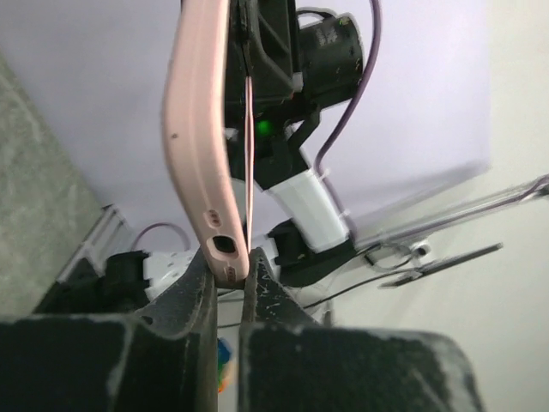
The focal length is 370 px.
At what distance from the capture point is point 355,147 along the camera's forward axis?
33.13 inches

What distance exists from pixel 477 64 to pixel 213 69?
0.897 m

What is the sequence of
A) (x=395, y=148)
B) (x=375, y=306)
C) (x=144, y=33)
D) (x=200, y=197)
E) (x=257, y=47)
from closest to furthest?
(x=200, y=197), (x=257, y=47), (x=144, y=33), (x=395, y=148), (x=375, y=306)

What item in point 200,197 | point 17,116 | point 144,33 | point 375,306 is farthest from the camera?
point 375,306

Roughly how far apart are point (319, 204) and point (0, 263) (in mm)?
426

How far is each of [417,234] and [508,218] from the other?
1.406 ft

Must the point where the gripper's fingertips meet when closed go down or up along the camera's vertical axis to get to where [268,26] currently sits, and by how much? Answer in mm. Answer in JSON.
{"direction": "up", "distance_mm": 110}

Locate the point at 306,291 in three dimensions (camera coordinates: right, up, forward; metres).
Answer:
(0.078, -0.212, 0.924)

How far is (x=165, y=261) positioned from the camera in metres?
0.542

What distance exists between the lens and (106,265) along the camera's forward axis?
0.542 metres

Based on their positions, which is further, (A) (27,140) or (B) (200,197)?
(A) (27,140)

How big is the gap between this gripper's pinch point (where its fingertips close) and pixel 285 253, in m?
0.402

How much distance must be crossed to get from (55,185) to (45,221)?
87 millimetres

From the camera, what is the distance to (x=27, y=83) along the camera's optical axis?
0.658m

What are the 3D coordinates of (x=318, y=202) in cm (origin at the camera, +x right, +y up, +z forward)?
(5.2, 0.5, 44.8)

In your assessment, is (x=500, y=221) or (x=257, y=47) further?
(x=500, y=221)

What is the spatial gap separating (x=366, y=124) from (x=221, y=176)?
79.3 centimetres

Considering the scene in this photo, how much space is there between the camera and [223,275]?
4.09 inches

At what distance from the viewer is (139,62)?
677mm

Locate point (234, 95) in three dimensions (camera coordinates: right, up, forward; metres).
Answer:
(-0.023, 0.063, 0.209)

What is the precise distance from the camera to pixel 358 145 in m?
0.842

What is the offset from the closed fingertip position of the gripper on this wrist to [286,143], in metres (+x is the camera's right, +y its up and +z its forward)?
(0.026, 0.076, 0.197)

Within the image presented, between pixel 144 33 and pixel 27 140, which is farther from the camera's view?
pixel 144 33

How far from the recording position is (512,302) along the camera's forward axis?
50.77 inches

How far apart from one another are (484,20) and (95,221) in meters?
0.877

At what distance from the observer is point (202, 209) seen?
81 mm

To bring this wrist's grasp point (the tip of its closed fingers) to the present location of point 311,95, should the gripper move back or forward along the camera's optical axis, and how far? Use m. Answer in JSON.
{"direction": "forward", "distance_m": 0.174}
